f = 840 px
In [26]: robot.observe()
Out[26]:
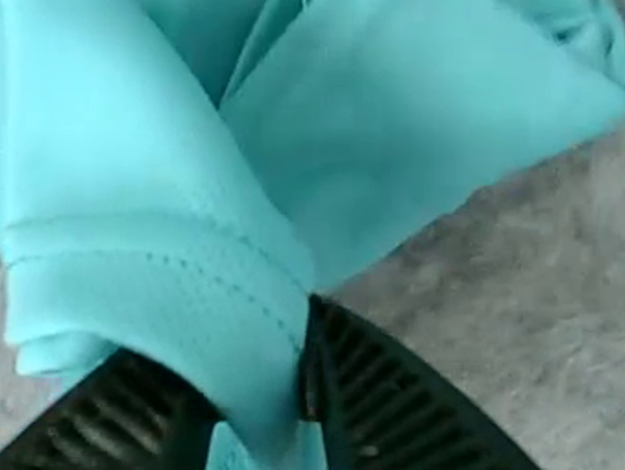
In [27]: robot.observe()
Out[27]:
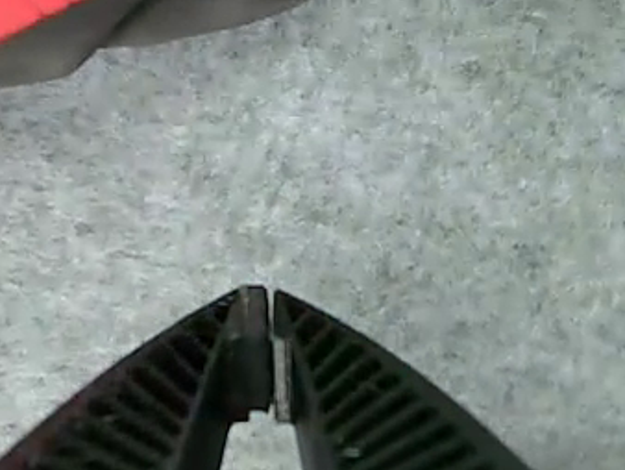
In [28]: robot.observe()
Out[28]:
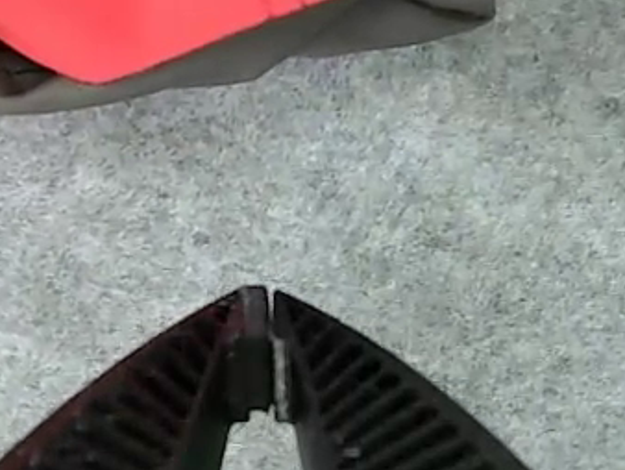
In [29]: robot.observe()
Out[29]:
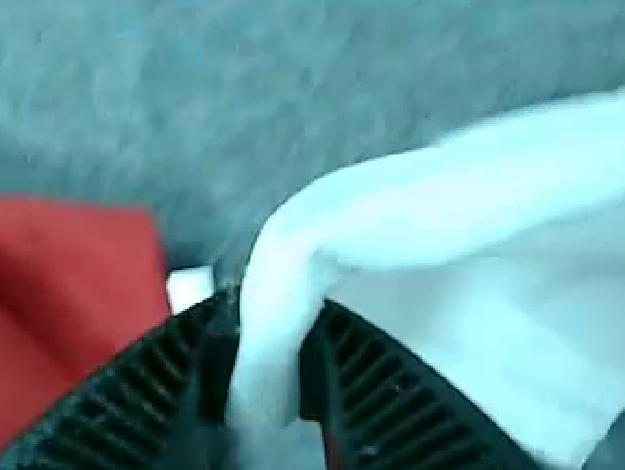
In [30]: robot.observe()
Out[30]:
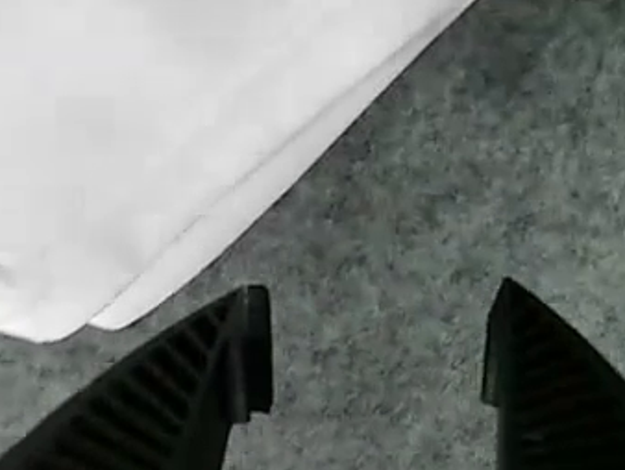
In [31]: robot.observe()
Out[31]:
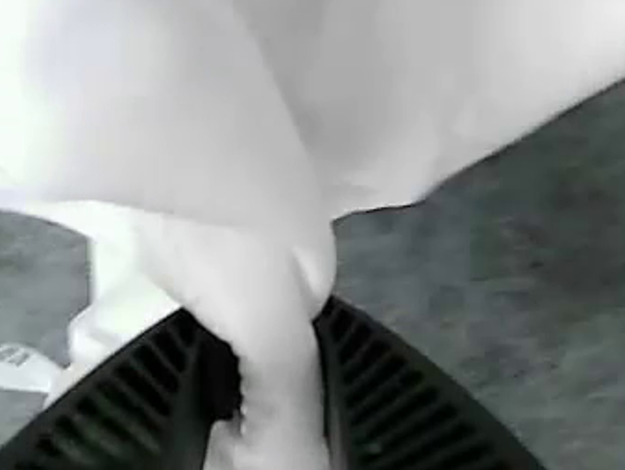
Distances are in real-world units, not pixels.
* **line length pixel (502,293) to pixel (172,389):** 13 cm
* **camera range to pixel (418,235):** 22 cm
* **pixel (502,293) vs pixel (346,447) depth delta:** 13 cm
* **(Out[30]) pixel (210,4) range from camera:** 16 cm
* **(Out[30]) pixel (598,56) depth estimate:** 17 cm
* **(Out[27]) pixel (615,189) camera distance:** 22 cm
